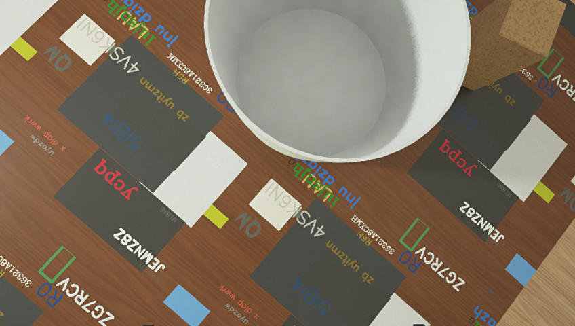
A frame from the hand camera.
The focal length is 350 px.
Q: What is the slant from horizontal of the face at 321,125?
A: 0 deg.
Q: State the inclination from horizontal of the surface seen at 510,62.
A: 90 deg.
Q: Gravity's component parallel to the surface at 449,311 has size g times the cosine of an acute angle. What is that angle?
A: 90 deg.
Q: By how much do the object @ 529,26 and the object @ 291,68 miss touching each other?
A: 36 mm.
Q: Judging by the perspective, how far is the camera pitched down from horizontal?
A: 83 deg.
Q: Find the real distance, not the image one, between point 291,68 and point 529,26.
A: 154 mm.
